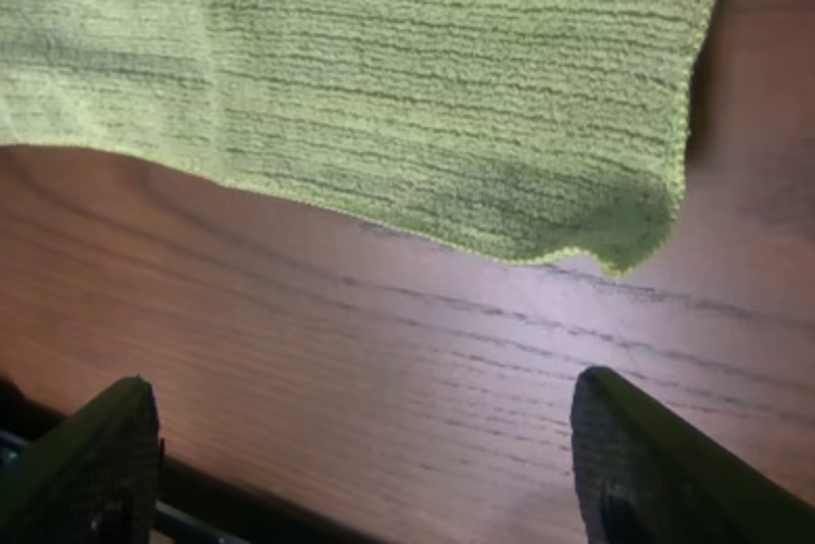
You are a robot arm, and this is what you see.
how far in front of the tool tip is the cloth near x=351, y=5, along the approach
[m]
To be level with the cloth near x=351, y=5, the gripper must still advance 0.141 meters.

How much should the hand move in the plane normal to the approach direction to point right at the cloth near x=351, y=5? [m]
The in-plane displacement from the gripper axis to the cloth near x=351, y=5 amounts to 0.001 meters left and 0.032 meters up.

